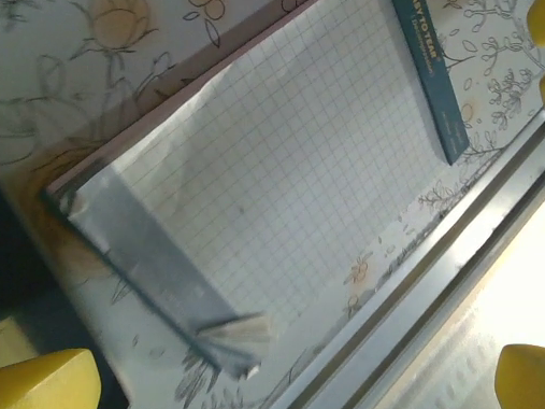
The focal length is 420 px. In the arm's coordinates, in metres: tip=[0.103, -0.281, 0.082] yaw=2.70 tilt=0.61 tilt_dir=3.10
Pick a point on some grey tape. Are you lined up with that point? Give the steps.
Grey tape: pixel (147, 266)
Where the gripper would land if lowered straight down: (210, 288)
Offset right in the image: about -0.020 m
Offset up in the image: about 0.012 m
Image right, in the arm's axes = (cos(yaw), sin(yaw)) = (cos(2.70), sin(2.70)) = (-0.904, 0.427)
Image up, in the arm's axes = (-sin(yaw), cos(yaw)) = (-0.427, -0.904)
Move = offset right * image right + offset up * image up = -0.020 * (-0.904, 0.427) + 0.012 * (-0.427, -0.904) = (0.013, -0.019) m
Target = tip + move = (0.103, -0.281) + (0.013, -0.019) = (0.116, -0.300) m
Length of the move = sqrt(0.013^2 + (-0.019)^2) = 0.023 m
Lined up (within 0.02 m)? 0.023 >= 0.02, so no
